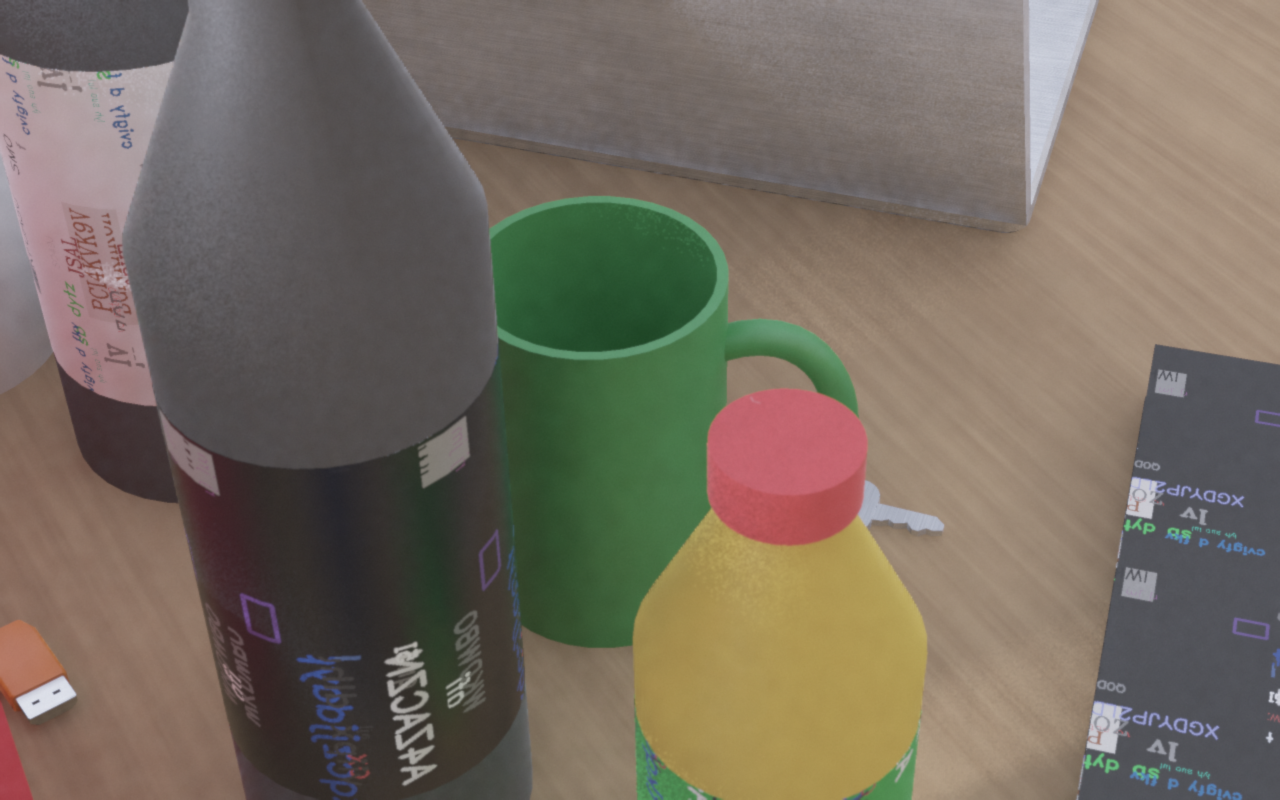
Relative to the bottle seen at x=779, y=625, the mug seen at x=616, y=410 is further back by 13.7 cm.
Seen from the camera, the plug seen at x=32, y=674 lies at a depth of 57.4 cm.
Of the point at x=629, y=686 and the point at x=1133, y=368, the one in front from the camera's view is the point at x=629, y=686.
As the crow flies, the mug seen at x=616, y=410 to the plug seen at x=32, y=674 is 18.5 cm.
As far as I can tell, the point at x=353, y=683 is 46.9 cm from the camera.
The camera is separated from the point at x=901, y=518 by 62.2 cm.
The point at x=1126, y=619 lies at a distance from the bottle seen at x=779, y=625 of about 20.0 cm.
Looking through the camera, the point at x=598, y=464 is about 54.1 cm away.
